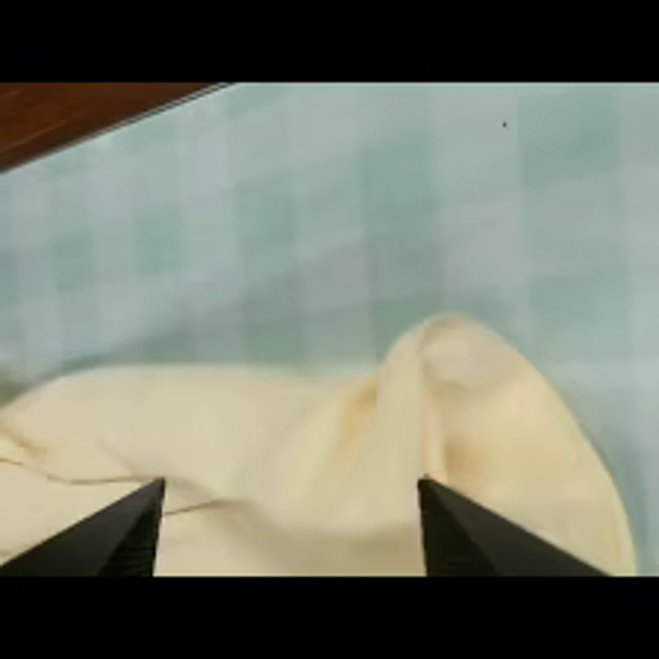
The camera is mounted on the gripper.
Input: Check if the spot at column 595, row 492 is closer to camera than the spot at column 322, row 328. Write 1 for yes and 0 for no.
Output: 1
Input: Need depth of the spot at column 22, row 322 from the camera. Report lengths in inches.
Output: 19 inches
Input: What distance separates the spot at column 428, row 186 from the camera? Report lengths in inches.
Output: 13 inches
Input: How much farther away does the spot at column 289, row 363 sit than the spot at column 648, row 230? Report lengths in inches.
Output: 4 inches
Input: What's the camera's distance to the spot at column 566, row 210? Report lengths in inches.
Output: 11 inches
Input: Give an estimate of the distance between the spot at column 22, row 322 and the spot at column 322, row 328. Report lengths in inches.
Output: 10 inches
